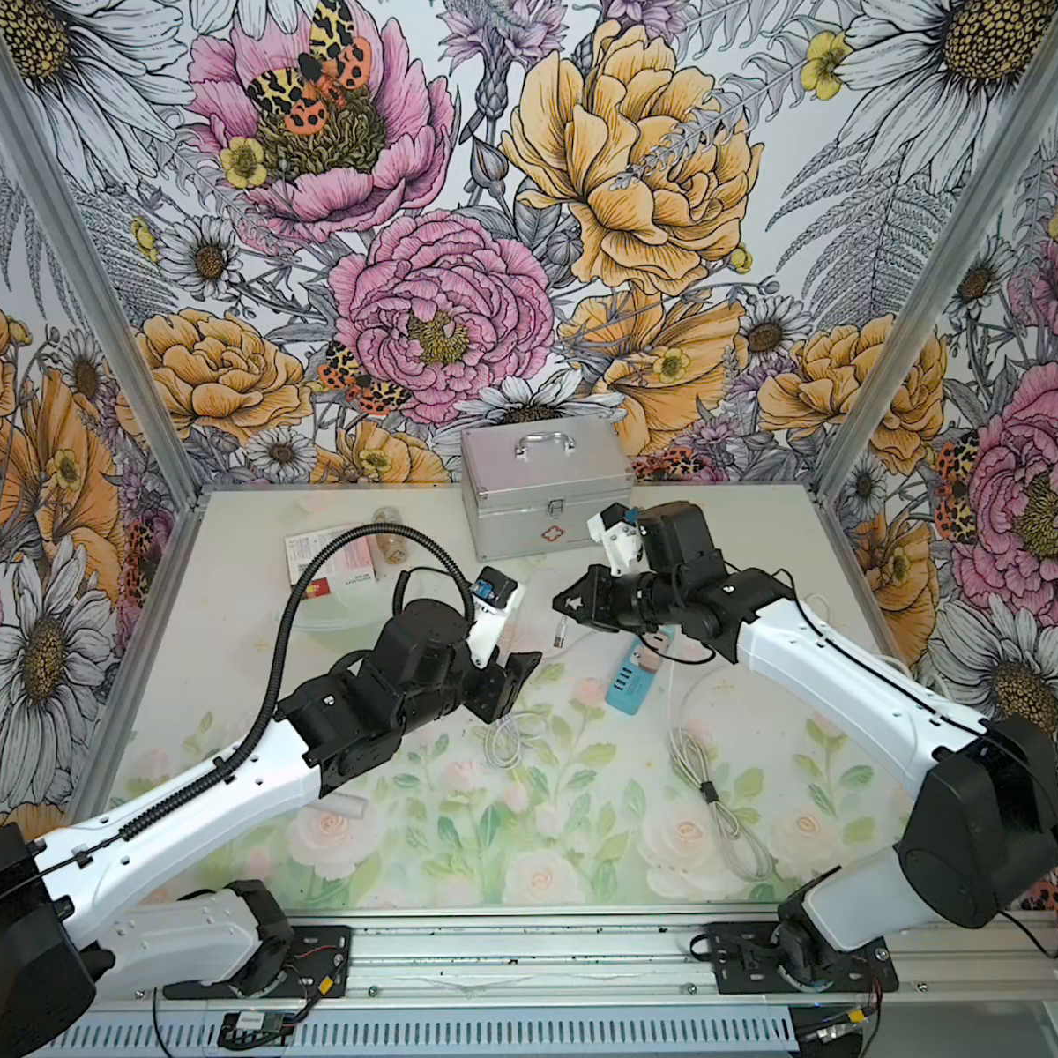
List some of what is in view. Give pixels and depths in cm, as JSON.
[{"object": "aluminium rail frame", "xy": [485, 989], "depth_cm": 74.3}]
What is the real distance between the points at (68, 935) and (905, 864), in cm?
56.4
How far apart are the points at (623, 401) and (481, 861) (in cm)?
74.5
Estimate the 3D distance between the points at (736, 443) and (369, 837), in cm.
89.7
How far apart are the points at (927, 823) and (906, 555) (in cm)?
73.1
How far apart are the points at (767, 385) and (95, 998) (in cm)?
113.7
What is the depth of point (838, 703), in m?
0.518
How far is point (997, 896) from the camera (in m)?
0.442
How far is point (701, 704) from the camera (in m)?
0.938
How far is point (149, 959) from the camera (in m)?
0.519
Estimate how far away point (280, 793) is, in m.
0.495
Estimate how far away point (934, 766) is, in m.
0.448
